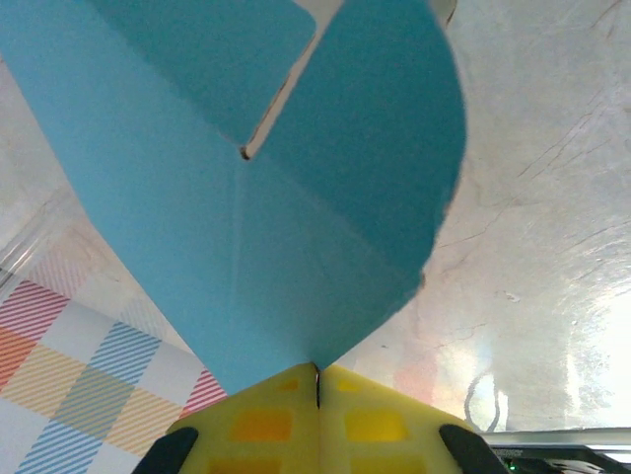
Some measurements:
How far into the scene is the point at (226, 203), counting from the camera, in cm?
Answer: I'd estimate 16.0 cm.
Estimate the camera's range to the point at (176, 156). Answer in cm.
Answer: 16.0 cm.
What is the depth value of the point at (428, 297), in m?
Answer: About 0.232 m.
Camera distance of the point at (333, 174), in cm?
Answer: 14.3 cm from the camera.
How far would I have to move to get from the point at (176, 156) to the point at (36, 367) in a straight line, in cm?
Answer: ~64.2 cm
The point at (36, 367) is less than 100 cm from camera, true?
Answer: yes
